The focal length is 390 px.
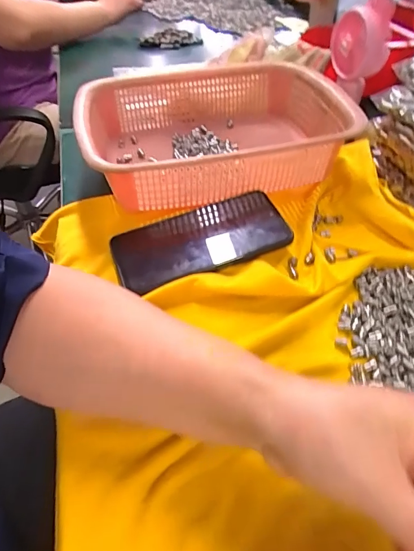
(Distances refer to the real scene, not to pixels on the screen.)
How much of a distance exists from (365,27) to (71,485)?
55.6 centimetres

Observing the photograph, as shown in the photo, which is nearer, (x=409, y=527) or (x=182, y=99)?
(x=409, y=527)

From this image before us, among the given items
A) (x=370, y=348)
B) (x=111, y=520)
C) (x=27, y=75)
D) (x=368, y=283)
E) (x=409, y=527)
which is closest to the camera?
(x=409, y=527)

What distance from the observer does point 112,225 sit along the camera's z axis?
1.276 ft

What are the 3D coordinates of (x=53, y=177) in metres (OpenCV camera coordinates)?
(-0.423, -0.272, 1.071)

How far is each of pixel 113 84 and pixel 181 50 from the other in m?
0.416

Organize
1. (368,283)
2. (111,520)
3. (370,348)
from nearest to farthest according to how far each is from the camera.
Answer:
(111,520) < (370,348) < (368,283)

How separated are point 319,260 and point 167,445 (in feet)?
0.712

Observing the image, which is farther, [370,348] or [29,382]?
[370,348]

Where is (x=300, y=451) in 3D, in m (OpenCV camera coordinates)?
(0.044, 0.083, 0.182)

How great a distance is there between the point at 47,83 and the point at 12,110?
196 mm

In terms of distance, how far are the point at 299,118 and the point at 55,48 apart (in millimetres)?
635

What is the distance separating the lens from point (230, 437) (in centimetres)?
21.5

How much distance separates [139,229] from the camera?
38.2cm

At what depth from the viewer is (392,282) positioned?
34.8 centimetres

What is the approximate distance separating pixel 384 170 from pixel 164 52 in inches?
22.68

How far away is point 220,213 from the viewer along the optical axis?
41.6 cm

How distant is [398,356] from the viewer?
0.296 m

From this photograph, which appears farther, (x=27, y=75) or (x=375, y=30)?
(x=27, y=75)

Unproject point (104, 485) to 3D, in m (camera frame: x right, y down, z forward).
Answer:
(-0.064, 0.130, 0.241)

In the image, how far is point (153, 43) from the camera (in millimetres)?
819

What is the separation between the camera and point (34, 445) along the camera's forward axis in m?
0.464

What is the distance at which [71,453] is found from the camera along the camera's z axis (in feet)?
0.823
